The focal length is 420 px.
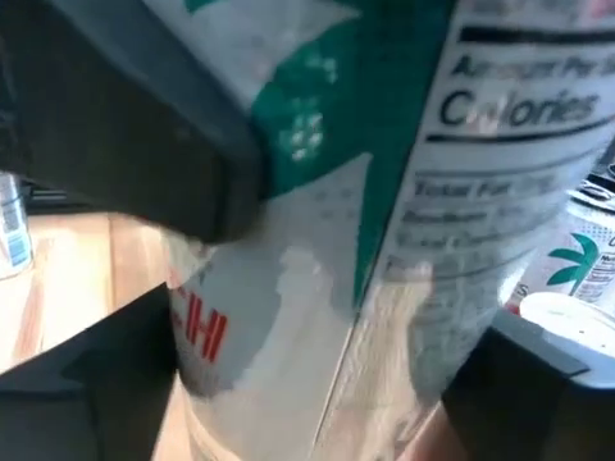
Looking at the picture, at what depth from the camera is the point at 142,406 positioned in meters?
0.072

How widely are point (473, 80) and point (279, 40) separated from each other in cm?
2.0

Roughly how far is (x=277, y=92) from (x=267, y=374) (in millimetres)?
45

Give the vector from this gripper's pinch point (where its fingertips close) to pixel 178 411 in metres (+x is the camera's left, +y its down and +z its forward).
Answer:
(0.091, 0.111, 0.177)

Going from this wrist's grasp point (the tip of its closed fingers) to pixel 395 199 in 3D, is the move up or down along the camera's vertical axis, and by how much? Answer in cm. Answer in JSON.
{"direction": "up", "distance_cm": 2.1}

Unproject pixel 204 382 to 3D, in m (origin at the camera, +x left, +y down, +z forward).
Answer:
(0.019, 0.028, 0.076)

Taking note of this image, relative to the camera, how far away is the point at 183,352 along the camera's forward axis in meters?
0.077

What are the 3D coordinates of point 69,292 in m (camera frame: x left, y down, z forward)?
(0.214, 0.056, 0.356)

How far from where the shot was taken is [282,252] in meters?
0.053

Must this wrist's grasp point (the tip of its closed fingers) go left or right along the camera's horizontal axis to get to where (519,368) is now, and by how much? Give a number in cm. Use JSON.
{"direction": "right", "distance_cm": 3.4}

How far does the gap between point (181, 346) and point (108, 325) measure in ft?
0.046

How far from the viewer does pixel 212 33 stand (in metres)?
0.041

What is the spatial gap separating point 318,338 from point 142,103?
1.58 inches

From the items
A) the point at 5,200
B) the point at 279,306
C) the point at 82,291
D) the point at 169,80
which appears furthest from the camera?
the point at 82,291

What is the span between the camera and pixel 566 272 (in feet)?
0.756

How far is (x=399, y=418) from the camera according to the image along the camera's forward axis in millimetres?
76

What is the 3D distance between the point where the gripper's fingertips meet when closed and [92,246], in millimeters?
378

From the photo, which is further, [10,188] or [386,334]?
[10,188]

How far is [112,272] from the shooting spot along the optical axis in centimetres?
39.0

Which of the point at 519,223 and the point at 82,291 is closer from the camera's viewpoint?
the point at 519,223

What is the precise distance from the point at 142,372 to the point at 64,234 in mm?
419

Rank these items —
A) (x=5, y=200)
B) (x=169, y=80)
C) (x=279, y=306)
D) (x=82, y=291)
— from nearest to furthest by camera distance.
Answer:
(x=169, y=80)
(x=279, y=306)
(x=5, y=200)
(x=82, y=291)

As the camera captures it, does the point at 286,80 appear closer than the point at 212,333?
Yes

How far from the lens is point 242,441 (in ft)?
0.257

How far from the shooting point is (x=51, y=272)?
0.372 metres

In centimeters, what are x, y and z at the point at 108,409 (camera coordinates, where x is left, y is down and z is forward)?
(3.0, 2.7, 5.9)
